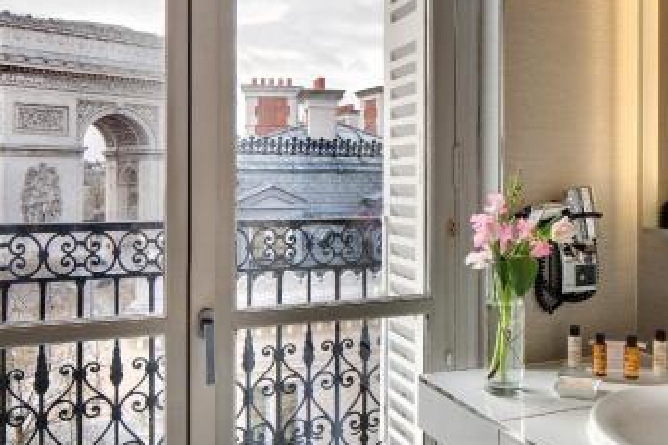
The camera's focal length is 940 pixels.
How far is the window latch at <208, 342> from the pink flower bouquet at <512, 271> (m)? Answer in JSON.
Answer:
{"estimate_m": 0.57}
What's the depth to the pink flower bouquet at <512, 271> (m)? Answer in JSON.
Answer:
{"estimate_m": 1.67}
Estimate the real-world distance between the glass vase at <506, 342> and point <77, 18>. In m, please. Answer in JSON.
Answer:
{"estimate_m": 0.96}
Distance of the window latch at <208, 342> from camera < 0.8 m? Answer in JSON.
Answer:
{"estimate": false}
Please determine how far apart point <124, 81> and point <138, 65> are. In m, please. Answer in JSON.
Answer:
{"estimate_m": 0.04}
